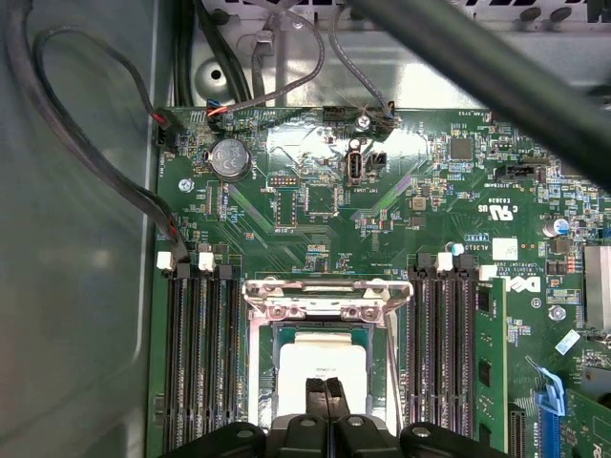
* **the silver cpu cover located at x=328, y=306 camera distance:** 186 mm
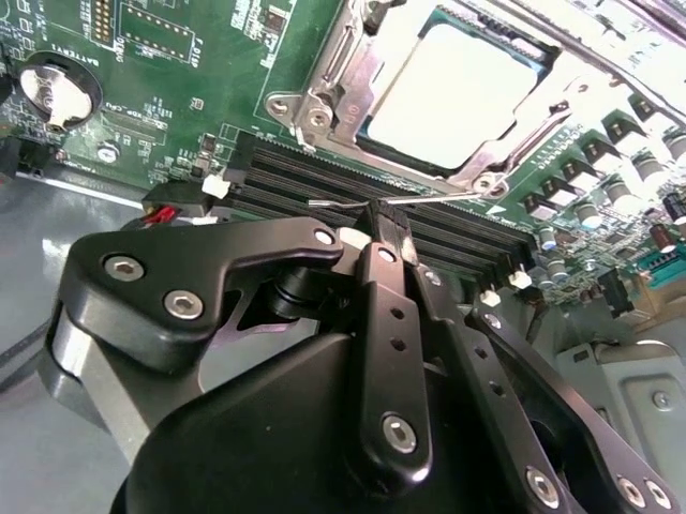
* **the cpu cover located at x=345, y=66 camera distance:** 121 mm
